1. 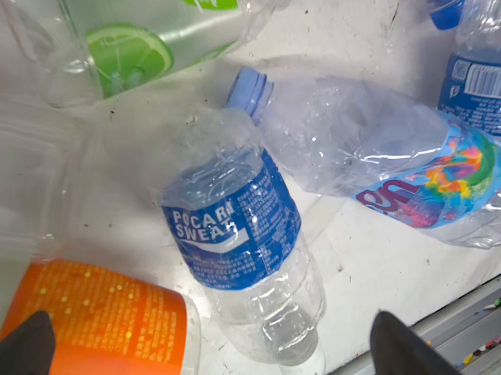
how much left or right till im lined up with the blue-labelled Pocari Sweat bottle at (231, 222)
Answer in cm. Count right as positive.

0.9

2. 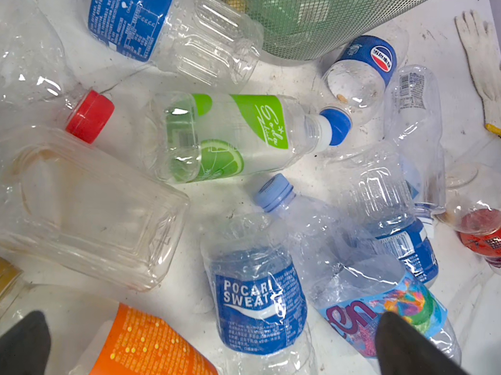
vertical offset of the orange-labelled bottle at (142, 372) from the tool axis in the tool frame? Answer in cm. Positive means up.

-8.7

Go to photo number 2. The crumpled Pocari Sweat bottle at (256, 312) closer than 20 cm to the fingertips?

yes

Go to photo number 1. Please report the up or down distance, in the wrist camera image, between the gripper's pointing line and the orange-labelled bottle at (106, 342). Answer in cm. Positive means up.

-4.4

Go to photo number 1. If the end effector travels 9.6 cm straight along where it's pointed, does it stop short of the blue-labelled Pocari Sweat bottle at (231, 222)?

no

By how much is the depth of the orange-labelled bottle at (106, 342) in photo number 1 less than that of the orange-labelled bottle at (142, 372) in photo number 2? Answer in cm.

3.2

